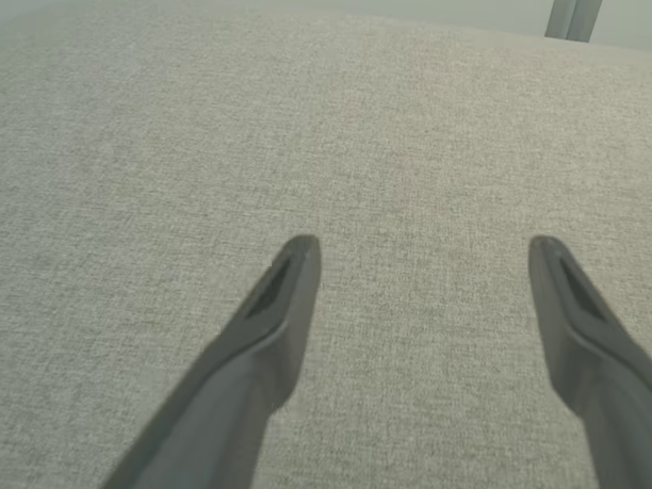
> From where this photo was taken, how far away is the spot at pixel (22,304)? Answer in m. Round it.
About 0.21 meters.
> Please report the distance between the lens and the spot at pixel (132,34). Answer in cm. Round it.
I'd estimate 39 centimeters.
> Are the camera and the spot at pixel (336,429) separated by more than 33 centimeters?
no
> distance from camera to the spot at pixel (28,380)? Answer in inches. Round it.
Around 7 inches.
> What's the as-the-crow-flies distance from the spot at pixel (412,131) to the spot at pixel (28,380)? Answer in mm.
Close to 203 millimeters.
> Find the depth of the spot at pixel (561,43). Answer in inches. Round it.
Maybe 16 inches.
